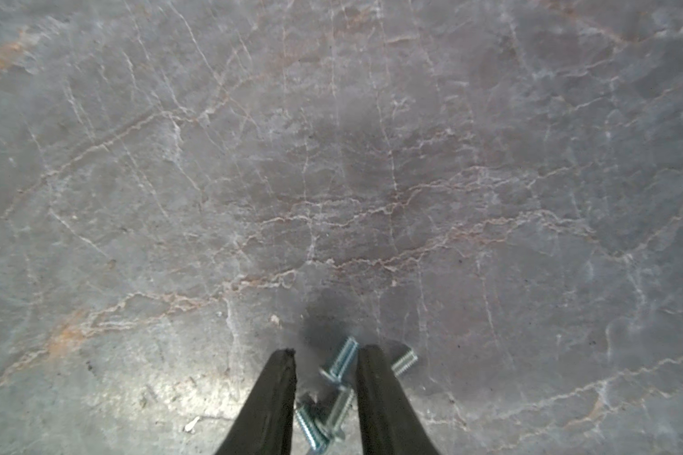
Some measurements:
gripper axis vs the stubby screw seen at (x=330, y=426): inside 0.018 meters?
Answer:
Nope.
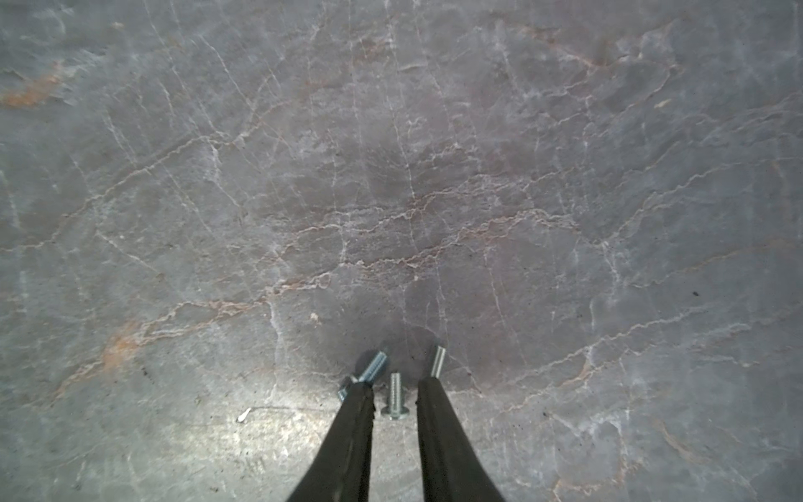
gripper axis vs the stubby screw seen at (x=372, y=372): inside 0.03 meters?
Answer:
Yep.
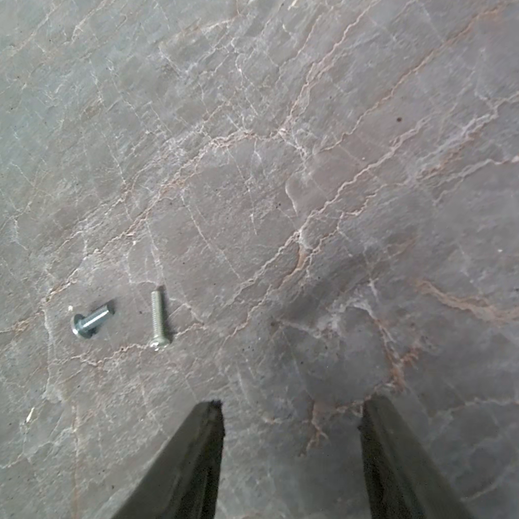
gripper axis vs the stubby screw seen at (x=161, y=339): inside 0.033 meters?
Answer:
Nope.
